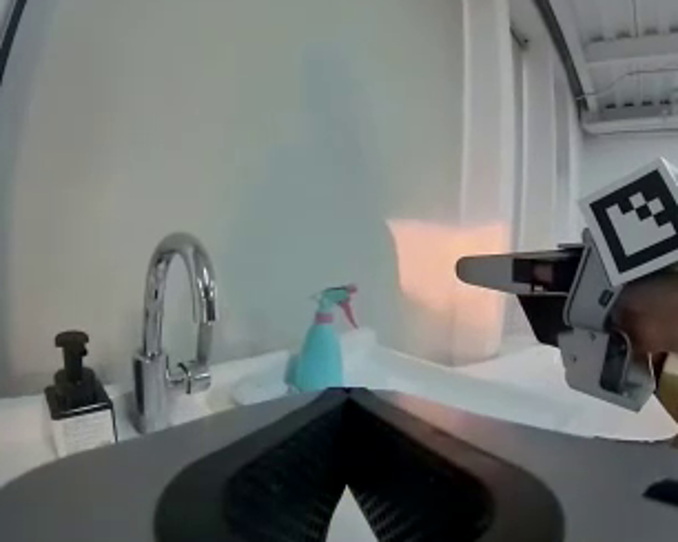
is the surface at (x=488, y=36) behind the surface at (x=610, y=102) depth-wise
Nope.
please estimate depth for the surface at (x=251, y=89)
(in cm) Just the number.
63
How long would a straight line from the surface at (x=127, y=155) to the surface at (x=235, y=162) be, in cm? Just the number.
21
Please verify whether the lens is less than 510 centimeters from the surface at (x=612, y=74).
Yep.
